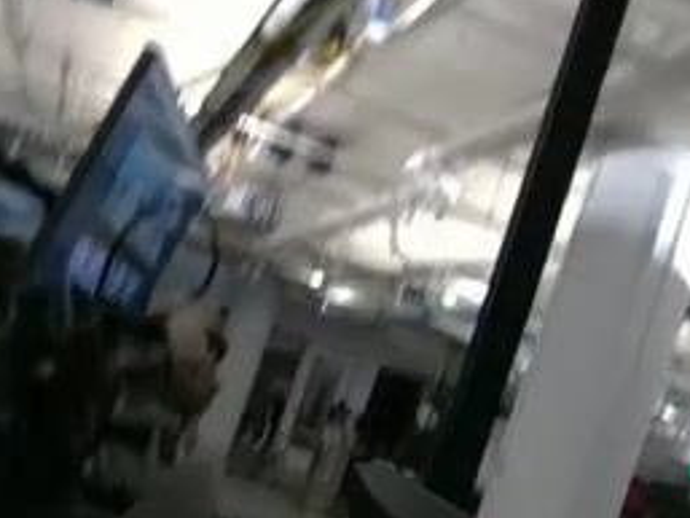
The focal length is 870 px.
At what distance from the camera does point (x=581, y=350) appear? Use a full sentence.
From the lens, point (x=581, y=350) is about 13.9 feet away.
Does point (x=669, y=315) or point (x=377, y=248) sit farther from the camera? Use a full sentence.
Of point (x=669, y=315) and point (x=377, y=248), the more distant from the viewpoint is point (x=377, y=248).
What's the range from the camera to point (x=242, y=148)? Use a full sentence.
Point (x=242, y=148) is at a depth of 18.2 feet.
Which of these is closer to the viewer: point (x=71, y=468) or point (x=310, y=240)? Use a full sentence.
The nearer to the camera, of point (x=71, y=468) and point (x=310, y=240), is point (x=71, y=468).
Work out how far point (x=283, y=390) is from the camera's viewpoint. Use a full sentence.
Seen from the camera, point (x=283, y=390) lies at a depth of 17.0 feet.
I want to know how far point (x=581, y=350) is from point (x=669, y=315). Use a full sentence.
The segment joining point (x=581, y=350) and point (x=669, y=315) has a length of 1.4 feet.
